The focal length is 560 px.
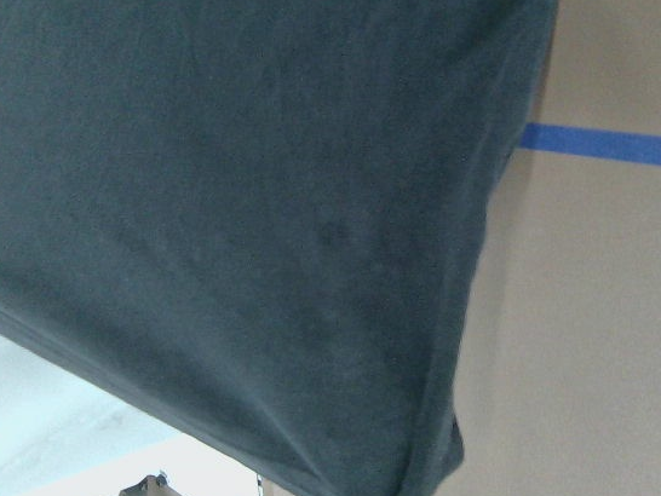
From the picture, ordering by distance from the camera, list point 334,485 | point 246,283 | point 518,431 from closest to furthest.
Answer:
point 334,485, point 246,283, point 518,431

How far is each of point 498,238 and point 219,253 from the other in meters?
0.120

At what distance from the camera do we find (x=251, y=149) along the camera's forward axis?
0.780 ft

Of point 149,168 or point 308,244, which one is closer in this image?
point 308,244

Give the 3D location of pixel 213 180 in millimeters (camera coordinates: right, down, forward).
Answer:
(-51, -29, 247)

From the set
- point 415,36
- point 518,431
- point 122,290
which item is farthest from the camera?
point 122,290

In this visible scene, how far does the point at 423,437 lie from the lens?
6.76 inches

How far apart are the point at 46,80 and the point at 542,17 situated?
0.237 meters

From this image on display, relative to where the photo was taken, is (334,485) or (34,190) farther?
(34,190)

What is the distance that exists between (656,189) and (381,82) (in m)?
0.105

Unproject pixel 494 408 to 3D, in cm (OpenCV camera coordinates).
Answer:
(7.9, 7.7, 26.8)

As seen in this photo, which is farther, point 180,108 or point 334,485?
point 180,108

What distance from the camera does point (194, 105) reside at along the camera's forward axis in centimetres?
24.9

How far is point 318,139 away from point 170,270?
0.319 feet

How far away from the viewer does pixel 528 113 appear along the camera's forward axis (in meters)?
0.204

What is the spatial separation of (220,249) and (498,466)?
17.4cm

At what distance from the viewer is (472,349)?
0.263m

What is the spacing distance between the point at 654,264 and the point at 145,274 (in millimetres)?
219

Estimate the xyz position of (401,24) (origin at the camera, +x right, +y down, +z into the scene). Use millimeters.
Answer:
(26, -83, 210)

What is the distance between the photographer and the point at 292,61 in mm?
228

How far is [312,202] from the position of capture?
8.88 inches

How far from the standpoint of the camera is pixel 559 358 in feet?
0.782

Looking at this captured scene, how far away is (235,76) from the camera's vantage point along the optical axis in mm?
239
